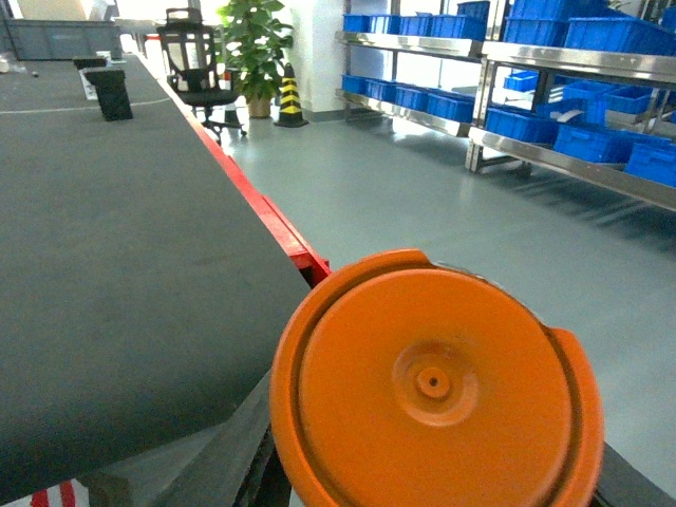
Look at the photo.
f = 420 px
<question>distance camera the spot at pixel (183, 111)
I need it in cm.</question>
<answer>135.7 cm</answer>
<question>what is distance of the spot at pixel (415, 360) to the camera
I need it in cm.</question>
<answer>6.5 cm</answer>
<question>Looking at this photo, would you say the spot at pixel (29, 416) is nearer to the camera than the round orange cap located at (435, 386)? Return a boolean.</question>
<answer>false</answer>
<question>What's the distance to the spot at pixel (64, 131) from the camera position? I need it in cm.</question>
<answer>112.8 cm</answer>
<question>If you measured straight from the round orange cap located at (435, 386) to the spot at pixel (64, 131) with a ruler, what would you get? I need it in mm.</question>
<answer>1362 mm</answer>
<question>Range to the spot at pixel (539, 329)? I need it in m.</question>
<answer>0.068 m</answer>
